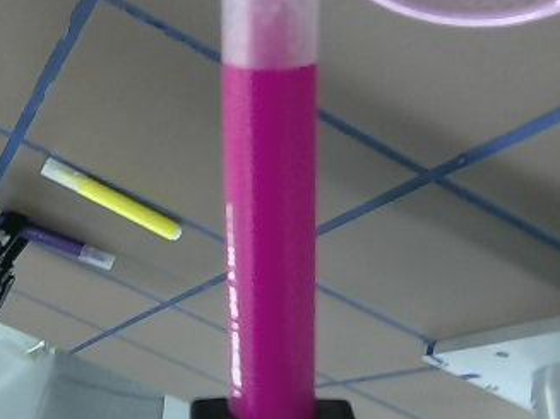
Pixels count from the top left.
please estimate depth for the point at (137, 320)
No need to be exact. Tell me briefly.
=> The point at (137, 320) sits about 1011 millimetres away.
How far back from the lens is the point at (543, 389)? No need to be exact. Tell me briefly.
=> 711 millimetres from the camera.
What distance is there between the point at (141, 300) and the point at (293, 106)? No need to be exact. Tell me briefly.
=> Close to 830 millimetres.
Quick one: depth of the point at (252, 194)? No need to be exact. Tell me briefly.
=> It's roughly 128 millimetres from the lens.
